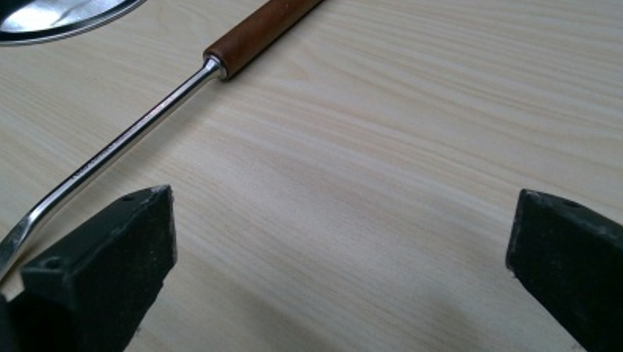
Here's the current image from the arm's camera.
The spot at x=103, y=145 sits 6.1 inches from the camera.
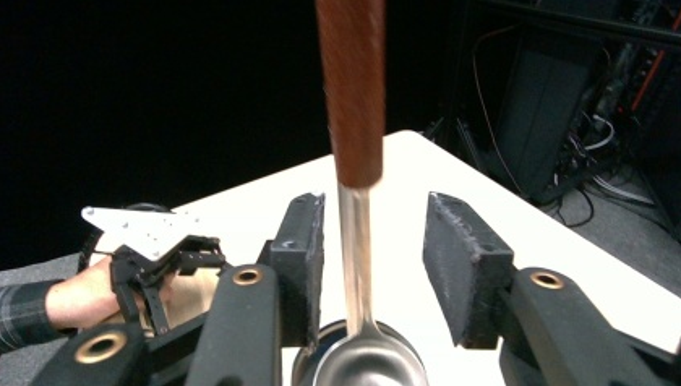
The spot at x=589, y=34 sits 36.3 inches from the camera.
